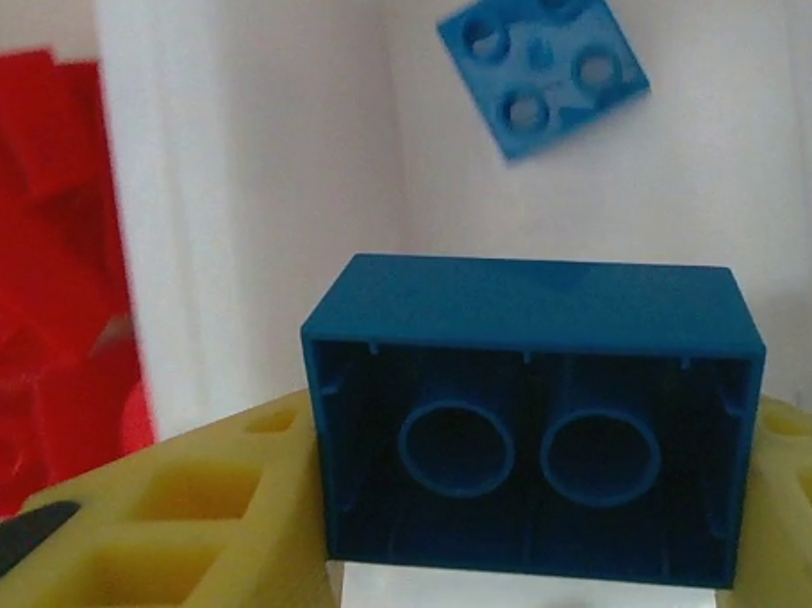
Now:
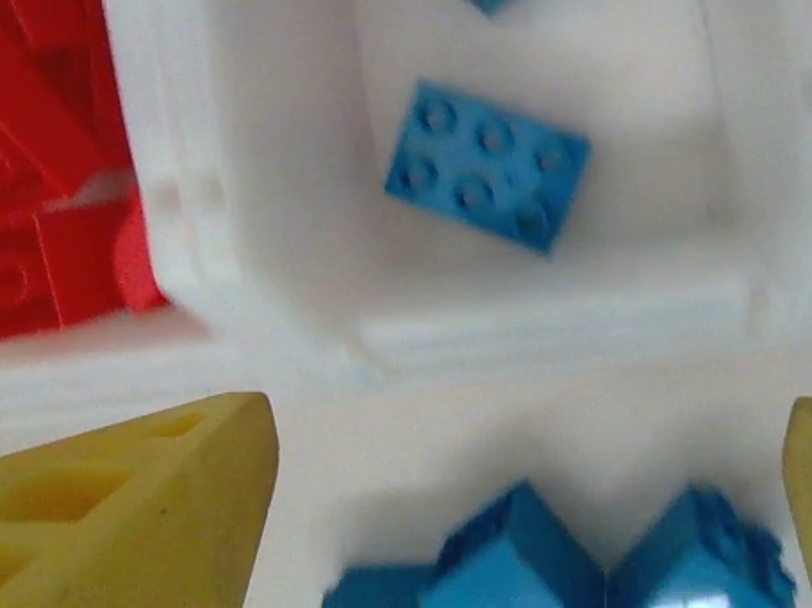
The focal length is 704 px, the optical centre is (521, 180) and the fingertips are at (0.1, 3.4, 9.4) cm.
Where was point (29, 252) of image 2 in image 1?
[25, 421]
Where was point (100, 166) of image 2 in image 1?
[111, 315]
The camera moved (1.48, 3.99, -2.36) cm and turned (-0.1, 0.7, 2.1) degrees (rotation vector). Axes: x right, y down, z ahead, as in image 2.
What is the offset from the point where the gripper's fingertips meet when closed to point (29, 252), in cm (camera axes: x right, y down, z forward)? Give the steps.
Match in image 1: (25, 421)
Lens distortion: small
Without the rotation = (25, 421) rotated by (0.1, -0.7, -2.1) degrees = (22, 440)
Parallax in y = 440 - 252 = 188 px
Pixels from centre = 440 - 180 = 260 px
Depth = (focal length · move down - pixels from centre · move ahead) / parallax = (704 · 3.99 - 260 · (-2.36)) / 188 = (2808.96 - (-613.6)) / 188 = 3422.56 / 188 = 18.2 cm
Right of the camera ≈ -12.9 cm
Down from the camera ≈ 1.9 cm
Offset = (right, down, depth) - fingertips = (-12.9, 1.9, 18.2) - (0.1, 3.4, 9.4) = (-13.0, -1.5, 8.8) cm
Would closing now pinch that exact spot? no
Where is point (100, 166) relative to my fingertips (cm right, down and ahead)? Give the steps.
Match in image 1: (111, 315)
Lens distortion: small
Without the rotation = (111, 315) rotated by (0.1, -0.7, -2.1) degrees = (105, 330)
Parallax in y = 330 - 166 = 164 px
Pixels from centre = 330 - 180 = 150 px
Depth = (focal length · move down - pixels from centre · move ahead) / parallax = (704 · 3.99 - 150 · (-2.36)) / 164 = (2808.96 - (-354)) / 164 = 3162.96 / 164 = 19.3 cm
Right of the camera ≈ -11.7 cm
Down from the camera ≈ -0.4 cm
Offset = (right, down, depth) - fingertips = (-11.7, -0.4, 19.3) - (0.1, 3.4, 9.4) = (-11.8, -3.8, 9.9) cm
Would closing now pinch that exact spot? no
